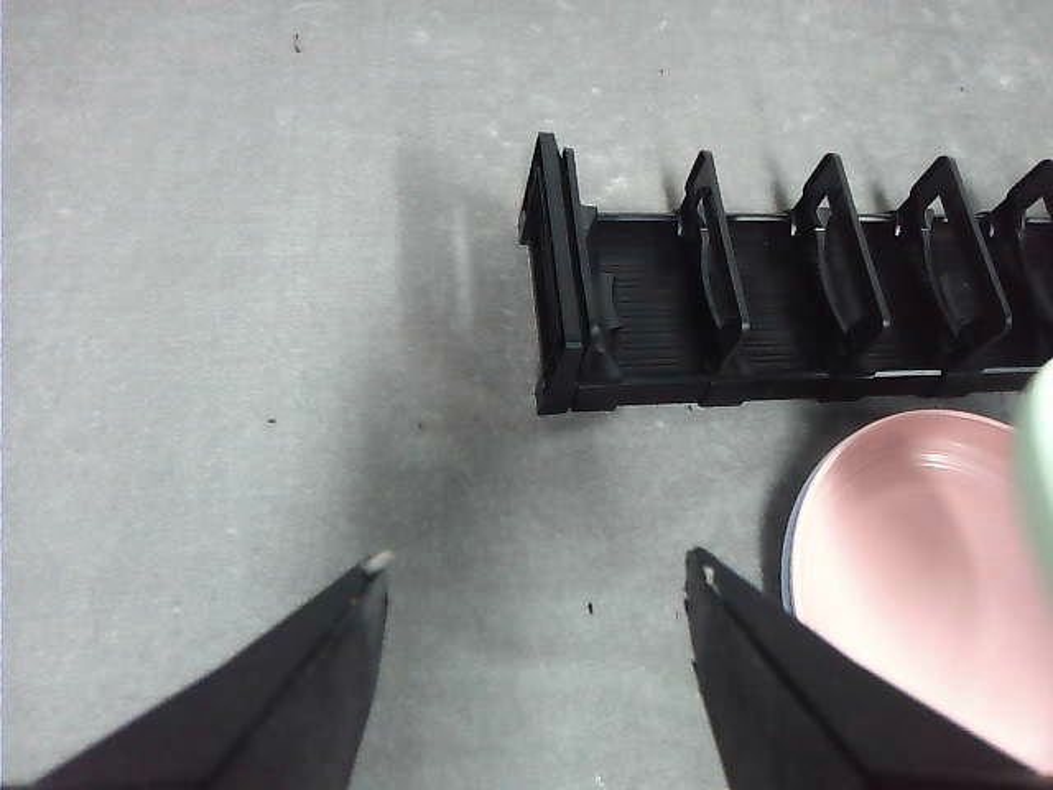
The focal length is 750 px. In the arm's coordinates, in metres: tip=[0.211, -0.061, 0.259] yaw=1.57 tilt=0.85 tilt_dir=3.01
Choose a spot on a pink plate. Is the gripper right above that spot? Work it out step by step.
Pink plate: pixel (912, 568)
Spot straight below the gripper: (466, 709)
Gap right in the image ≈ 0.226 m
Gap up in the image ≈ 0.068 m
Image right, in the arm's axes = (cos(yaw), sin(yaw)) = (cos(1.57), sin(1.57)) = (0.001, 1.000)
Image up, in the arm's axes = (-sin(yaw), cos(yaw)) = (-1.000, 0.001)
Move = gap right · image right + gap up · image up = 0.226 · (0.001, 1.000) + 0.068 · (-1.000, 0.001) = (-0.068, 0.226) m
New position = tip + move = (0.211, -0.061) + (-0.068, 0.226) = (0.143, 0.165) m
Length of the move = √((-0.068)² + 0.226²) = 0.236 m
Lined up (within 0.02 m)? 0.236 ≥ 0.02, so no
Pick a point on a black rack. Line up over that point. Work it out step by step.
Black rack: pixel (708, 305)
Spot straight below the gripper: (466, 709)
Gap right in the image ≈ 0.118 m
Gap up in the image ≈ 0.196 m
Image right, in the arm's axes = (cos(yaw), sin(yaw)) = (cos(1.57), sin(1.57)) = (0.001, 1.000)
Image up, in the arm's axes = (-sin(yaw), cos(yaw)) = (-1.000, 0.001)
Move = gap right · image right + gap up · image up = 0.118 · (0.001, 1.000) + 0.196 · (-1.000, 0.001) = (-0.196, 0.118) m
New position = tip + move = (0.211, -0.061) + (-0.196, 0.118) = (0.015, 0.057) m
Length of the move = √((-0.196)² + 0.118²) = 0.229 m
Already lined up (within 0.02 m)? 0.229 ≥ 0.02, so no
